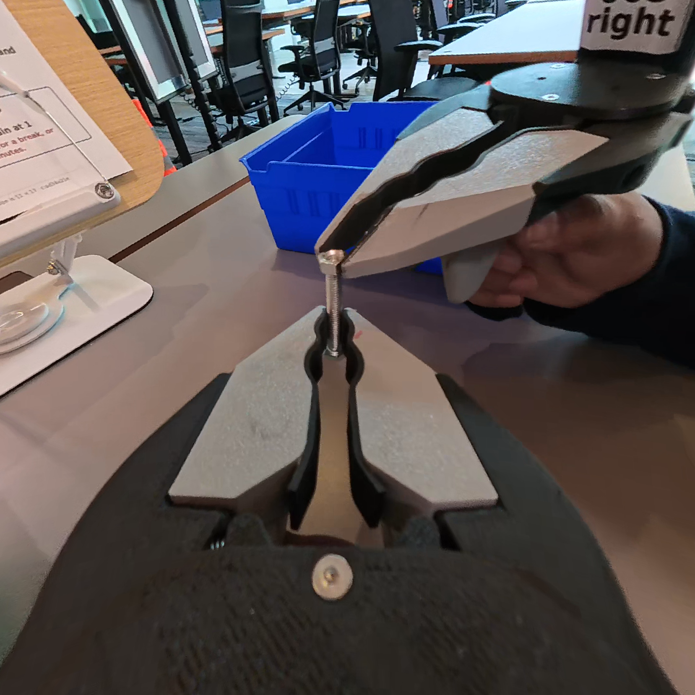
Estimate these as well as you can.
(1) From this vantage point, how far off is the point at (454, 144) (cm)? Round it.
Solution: The depth is 13 centimetres.
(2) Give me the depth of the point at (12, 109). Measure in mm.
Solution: 223 millimetres or so.
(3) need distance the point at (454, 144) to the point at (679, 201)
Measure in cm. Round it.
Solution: Looks like 44 centimetres.
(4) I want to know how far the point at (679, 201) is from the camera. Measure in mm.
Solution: 403 millimetres from the camera.
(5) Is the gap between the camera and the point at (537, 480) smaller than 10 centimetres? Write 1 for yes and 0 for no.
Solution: 1
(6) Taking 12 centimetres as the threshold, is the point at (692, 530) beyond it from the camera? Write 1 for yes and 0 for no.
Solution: 1
